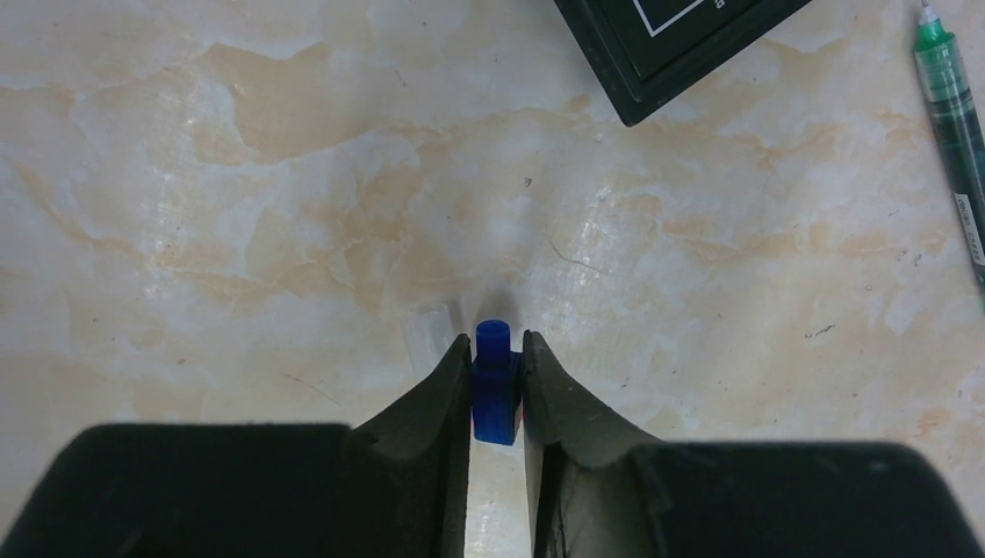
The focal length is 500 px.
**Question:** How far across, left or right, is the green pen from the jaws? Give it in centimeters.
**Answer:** 14.1cm to the right

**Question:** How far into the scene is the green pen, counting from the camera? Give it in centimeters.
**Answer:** 15.4cm

